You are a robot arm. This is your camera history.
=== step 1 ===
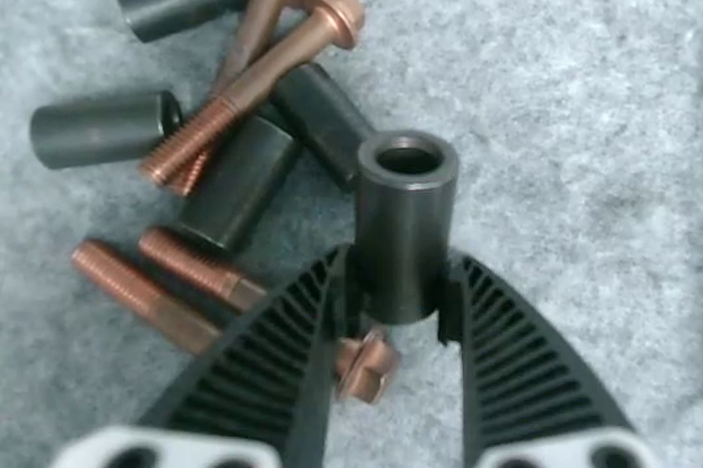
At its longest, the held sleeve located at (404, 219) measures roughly 4.1 cm.
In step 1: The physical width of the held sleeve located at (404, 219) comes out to 1.8 cm.
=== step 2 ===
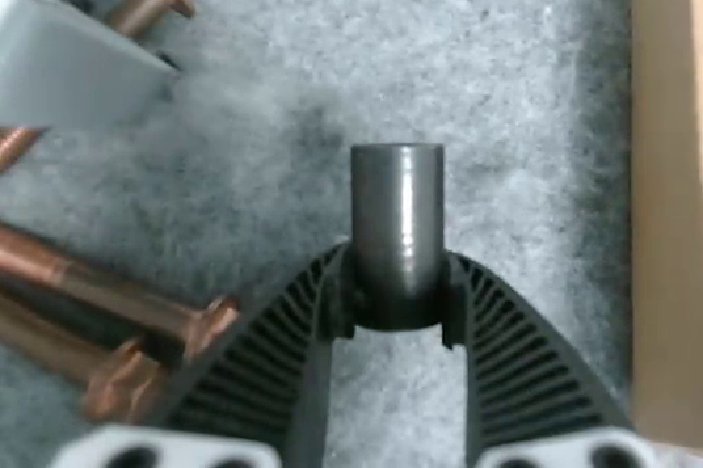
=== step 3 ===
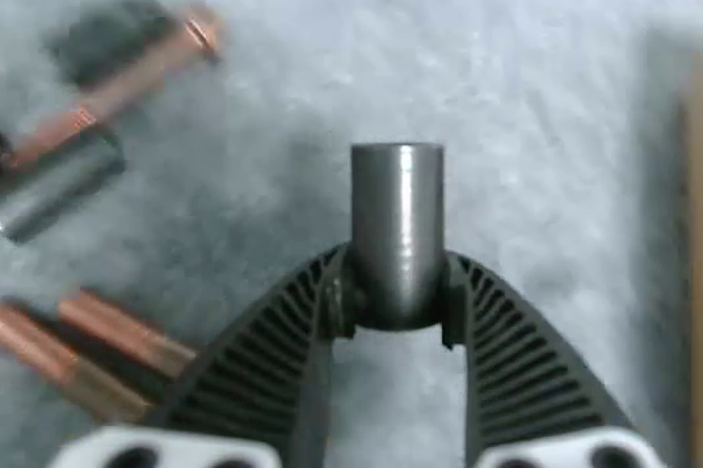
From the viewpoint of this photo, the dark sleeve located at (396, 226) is 11.0 cm away.
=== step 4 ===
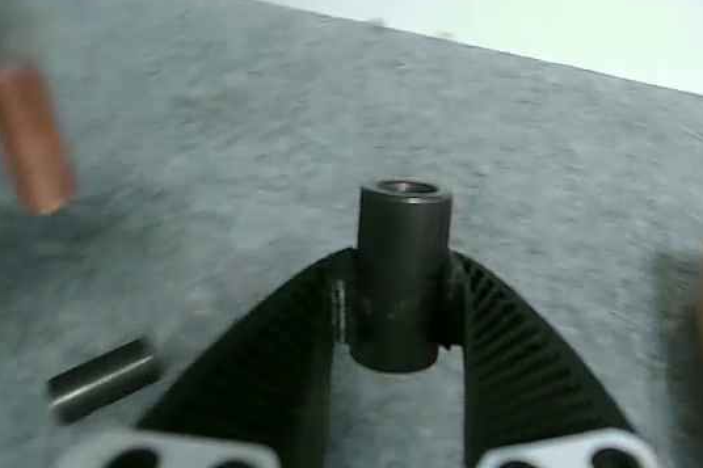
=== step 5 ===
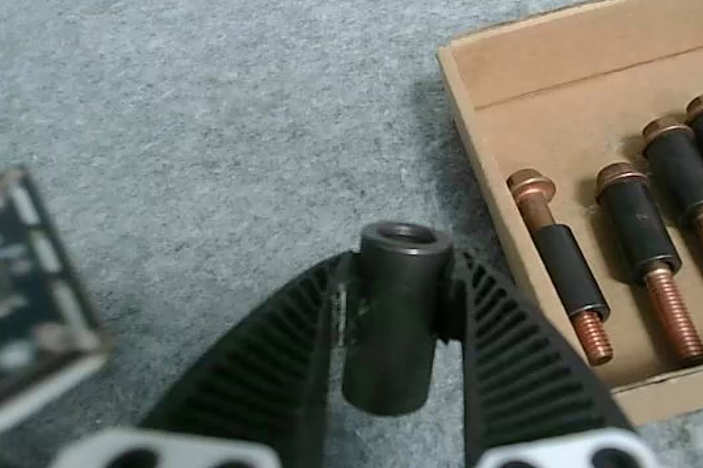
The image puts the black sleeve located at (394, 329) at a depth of 11.9 cm.
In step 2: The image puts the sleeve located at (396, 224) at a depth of 11.6 cm.
